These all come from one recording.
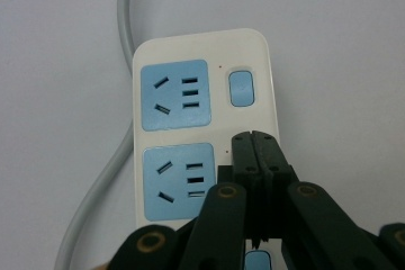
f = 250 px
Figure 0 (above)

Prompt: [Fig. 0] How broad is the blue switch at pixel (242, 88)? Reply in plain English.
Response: Somewhere near 1.1 cm.

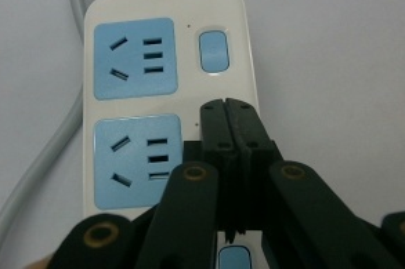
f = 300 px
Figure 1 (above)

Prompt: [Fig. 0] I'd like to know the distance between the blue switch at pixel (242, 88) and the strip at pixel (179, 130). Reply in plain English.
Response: 3.7 cm or so.

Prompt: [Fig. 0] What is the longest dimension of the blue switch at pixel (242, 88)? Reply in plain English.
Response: It's 1.8 cm long.

